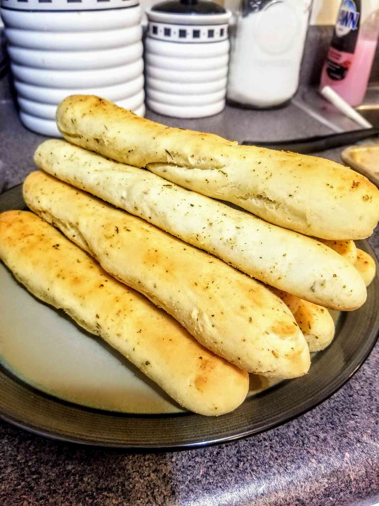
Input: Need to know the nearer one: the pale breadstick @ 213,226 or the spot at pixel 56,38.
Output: In this photo, of the pale breadstick @ 213,226 and the spot at pixel 56,38, the one closer to the camera is the pale breadstick @ 213,226.
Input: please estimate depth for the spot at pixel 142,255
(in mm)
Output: Relative to the camera, the spot at pixel 142,255 sits at a depth of 295 millimetres.
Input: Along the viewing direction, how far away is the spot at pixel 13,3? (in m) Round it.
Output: The spot at pixel 13,3 lies at roughly 0.41 metres from the camera.
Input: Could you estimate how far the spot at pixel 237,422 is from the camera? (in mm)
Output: Measured from the camera, the spot at pixel 237,422 is 263 millimetres away.
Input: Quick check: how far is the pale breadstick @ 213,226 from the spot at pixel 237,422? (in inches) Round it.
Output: As the crow flies, the pale breadstick @ 213,226 to the spot at pixel 237,422 is 4 inches.
